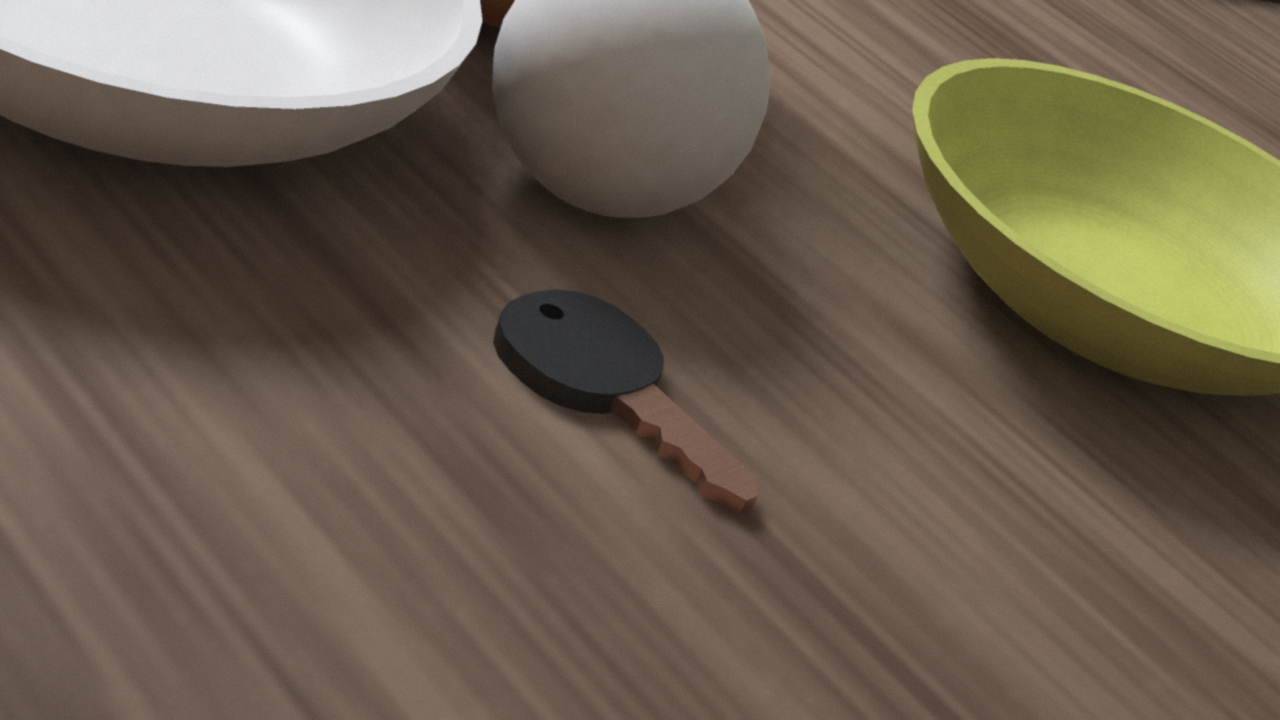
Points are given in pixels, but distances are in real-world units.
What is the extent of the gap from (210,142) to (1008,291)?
0.137m

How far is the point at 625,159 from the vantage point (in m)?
0.297

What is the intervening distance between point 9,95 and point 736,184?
136mm

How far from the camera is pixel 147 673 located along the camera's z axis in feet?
0.686

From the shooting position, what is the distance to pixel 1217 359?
1.005 feet

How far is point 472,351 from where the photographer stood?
278 mm

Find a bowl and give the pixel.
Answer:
(1110, 220)

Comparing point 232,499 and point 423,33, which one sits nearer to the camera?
point 232,499

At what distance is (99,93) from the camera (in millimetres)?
256

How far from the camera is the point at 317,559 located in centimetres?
23.2

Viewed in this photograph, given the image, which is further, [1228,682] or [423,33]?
[423,33]

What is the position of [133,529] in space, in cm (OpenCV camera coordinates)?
(-6.0, 2.0, 22.6)

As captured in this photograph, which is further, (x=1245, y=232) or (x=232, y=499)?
(x=1245, y=232)

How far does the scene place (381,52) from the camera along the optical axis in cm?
32.1

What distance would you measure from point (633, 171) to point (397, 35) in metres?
0.053

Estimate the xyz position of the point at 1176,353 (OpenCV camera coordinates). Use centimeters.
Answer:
(8.7, -0.1, 30.7)

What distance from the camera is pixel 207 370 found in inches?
10.03

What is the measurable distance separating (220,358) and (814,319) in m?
0.105
